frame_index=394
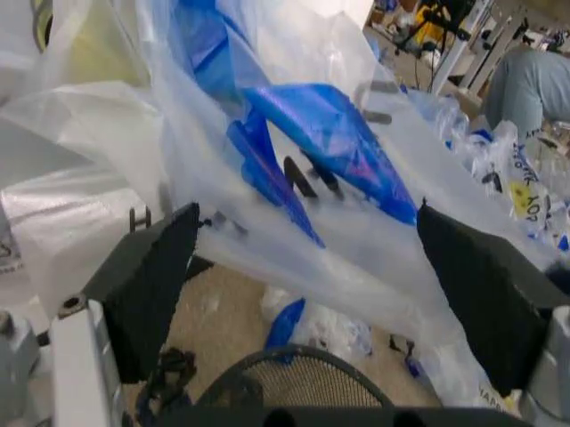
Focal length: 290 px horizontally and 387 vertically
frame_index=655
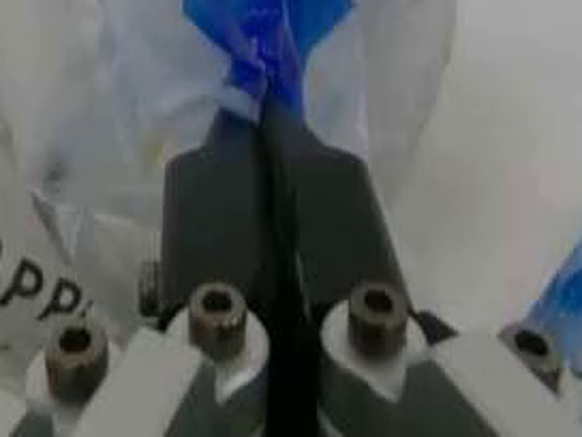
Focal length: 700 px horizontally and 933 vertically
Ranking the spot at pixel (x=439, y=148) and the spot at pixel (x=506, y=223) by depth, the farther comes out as the spot at pixel (x=506, y=223).
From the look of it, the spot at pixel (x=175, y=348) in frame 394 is 47.9 cm from the camera.
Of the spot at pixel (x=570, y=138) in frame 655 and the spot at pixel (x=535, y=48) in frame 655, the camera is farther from the spot at pixel (x=570, y=138) in frame 655.
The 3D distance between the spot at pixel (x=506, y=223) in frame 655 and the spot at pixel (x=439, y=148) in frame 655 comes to 13.2 cm.
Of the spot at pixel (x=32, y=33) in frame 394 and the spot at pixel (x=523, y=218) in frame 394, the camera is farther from the spot at pixel (x=523, y=218) in frame 394.
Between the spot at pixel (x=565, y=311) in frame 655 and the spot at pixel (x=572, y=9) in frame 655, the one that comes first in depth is the spot at pixel (x=572, y=9) in frame 655.
